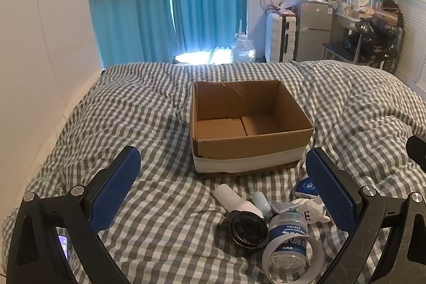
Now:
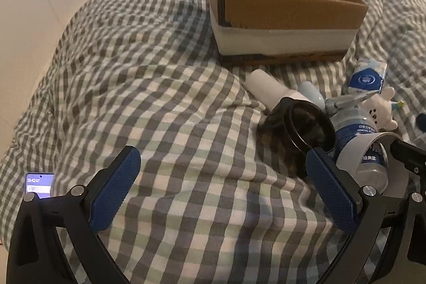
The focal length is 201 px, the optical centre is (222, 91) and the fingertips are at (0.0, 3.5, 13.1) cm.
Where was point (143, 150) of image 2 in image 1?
[146, 237]
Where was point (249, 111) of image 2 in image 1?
[212, 215]
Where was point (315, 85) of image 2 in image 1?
[268, 191]
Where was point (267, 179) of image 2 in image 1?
[218, 257]
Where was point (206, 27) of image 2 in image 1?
[188, 144]
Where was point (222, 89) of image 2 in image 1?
[195, 200]
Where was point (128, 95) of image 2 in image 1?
[134, 202]
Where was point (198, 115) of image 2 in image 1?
[178, 218]
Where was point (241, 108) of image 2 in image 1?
[207, 213]
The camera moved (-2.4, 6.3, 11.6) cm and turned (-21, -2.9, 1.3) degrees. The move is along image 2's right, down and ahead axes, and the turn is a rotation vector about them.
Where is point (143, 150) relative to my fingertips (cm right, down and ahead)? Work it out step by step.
In image 1: (146, 237)
Lens distortion: too large to triangulate
Depth ≈ 13.7 cm
Right of the camera ≈ -5.9 cm
Down from the camera ≈ 4.4 cm
Offset = (right, down, depth) - fingertips = (-5.9, 4.4, 13.7) - (0.0, 3.5, 13.1) = (-5.9, 0.9, 0.6) cm
Between the fingers? no
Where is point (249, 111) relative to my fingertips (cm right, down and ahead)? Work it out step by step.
In image 1: (212, 215)
Lens distortion: large, but it has little effect on this depth
Corrected for the turn = (212, 215) rotated by (21, 2.9, -1.3) degrees = (225, 129)
Shift in x = 225 - 249 = -24 px
Pixels from centre = 225 - 222 = 3 px
Depth = (focal length × move right - pixels from centre × move ahead) / shift = (201 × (-2.4) - 3 × 11.6) / (-24) = (-482.4 - 34.8) / (-24) = -517.2 / (-24) = 21.6 cm
Right of the camera = (x - centre x) × depth / focal length = (249 - 222) × 21.6 / 201 = 2.9 cm
Down from the camera = (y - centre y) × depth / focal length = (111 - 91) × 21.6 / 201 = 2.1 cm
Offset = (right, down, depth) - fingertips = (2.9, 2.1, 21.6) - (0.0, 3.5, 13.1) = (2.9, -1.4, 8.5) cm
Between the fingers? no
